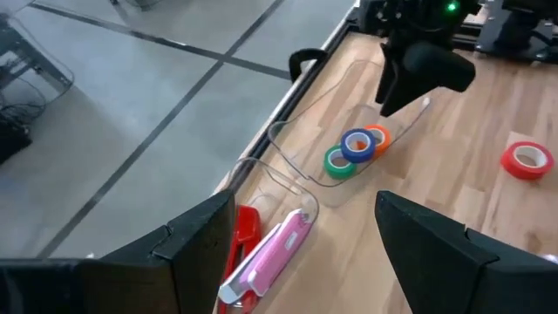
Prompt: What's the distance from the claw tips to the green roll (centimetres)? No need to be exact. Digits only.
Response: 41

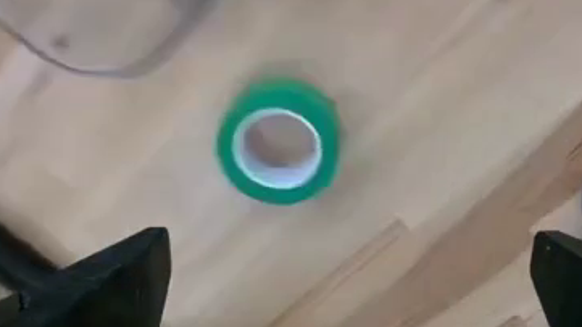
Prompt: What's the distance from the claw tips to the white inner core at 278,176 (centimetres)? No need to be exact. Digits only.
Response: 15

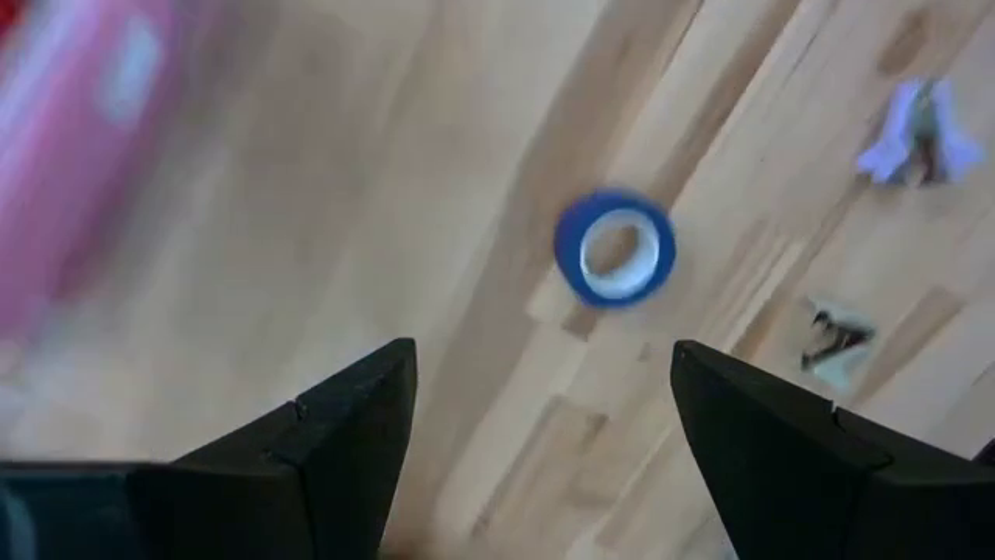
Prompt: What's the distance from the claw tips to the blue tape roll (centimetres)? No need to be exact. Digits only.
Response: 16

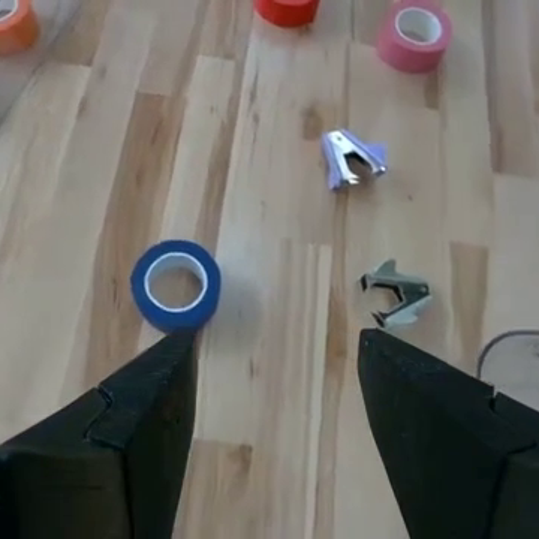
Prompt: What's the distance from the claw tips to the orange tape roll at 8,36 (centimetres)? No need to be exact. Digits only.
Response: 42

